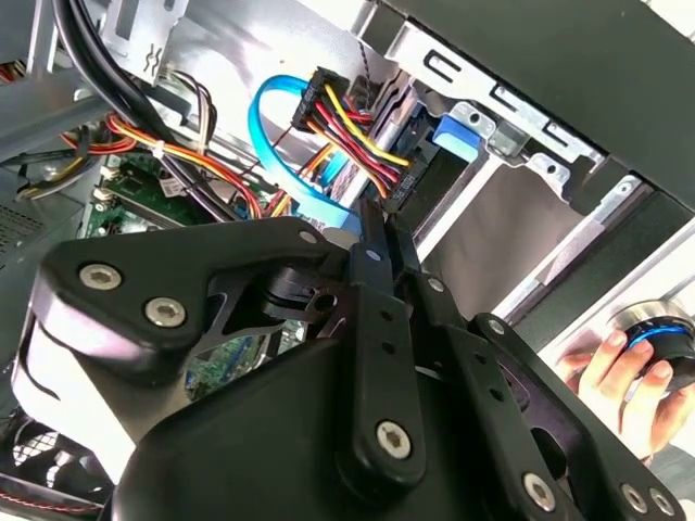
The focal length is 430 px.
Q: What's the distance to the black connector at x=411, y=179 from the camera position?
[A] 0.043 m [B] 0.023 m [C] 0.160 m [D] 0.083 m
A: C
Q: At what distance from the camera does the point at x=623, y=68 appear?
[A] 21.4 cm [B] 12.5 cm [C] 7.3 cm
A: B
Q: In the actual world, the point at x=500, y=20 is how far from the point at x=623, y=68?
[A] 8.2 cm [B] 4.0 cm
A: B
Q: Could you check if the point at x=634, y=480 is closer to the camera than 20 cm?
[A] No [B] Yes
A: B
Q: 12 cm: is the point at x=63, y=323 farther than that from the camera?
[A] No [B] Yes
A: A
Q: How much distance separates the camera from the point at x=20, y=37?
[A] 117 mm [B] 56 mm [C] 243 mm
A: C
